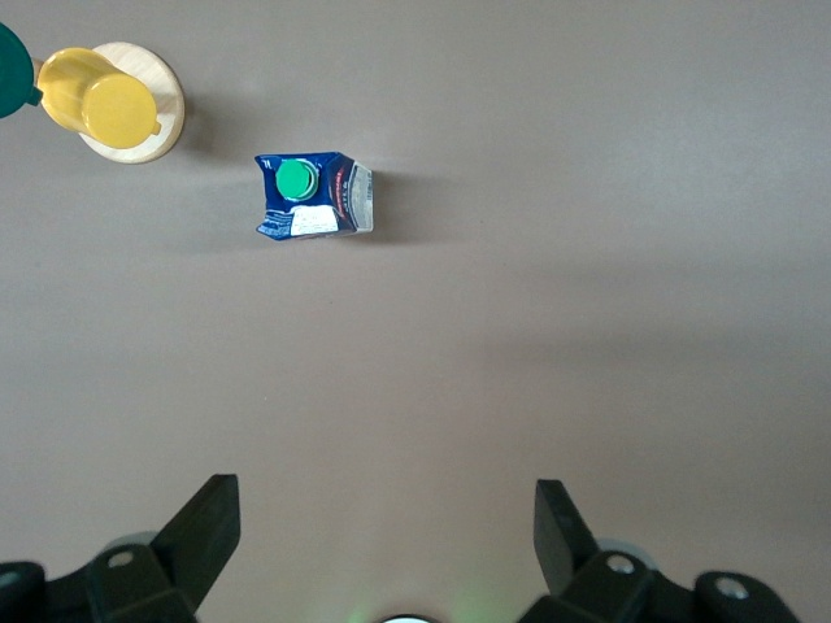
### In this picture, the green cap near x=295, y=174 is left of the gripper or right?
left

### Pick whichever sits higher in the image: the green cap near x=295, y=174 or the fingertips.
the green cap near x=295, y=174

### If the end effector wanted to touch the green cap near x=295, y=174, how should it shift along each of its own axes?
8.8 cm to the left, 15.4 cm up and 24.7 cm forward

